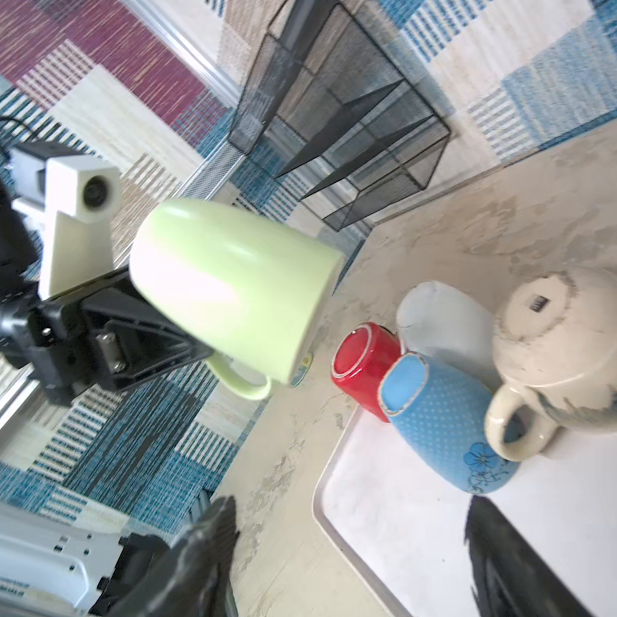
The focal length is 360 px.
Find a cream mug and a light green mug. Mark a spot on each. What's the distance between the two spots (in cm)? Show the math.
Cream mug: pixel (577, 342), depth ≈ 21.1 cm
Light green mug: pixel (239, 278), depth ≈ 18.3 cm
Difference in the image plane ≈ 19.4 cm
Depth difference = 21.1 - 18.3 = 2.8 cm
Distance = √(difference in the image plane² + depth difference²) = √(19.4² + 2.8²) = 19.6 cm
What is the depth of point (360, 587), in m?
0.337
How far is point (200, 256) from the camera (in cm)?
18.6
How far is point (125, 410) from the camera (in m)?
0.754
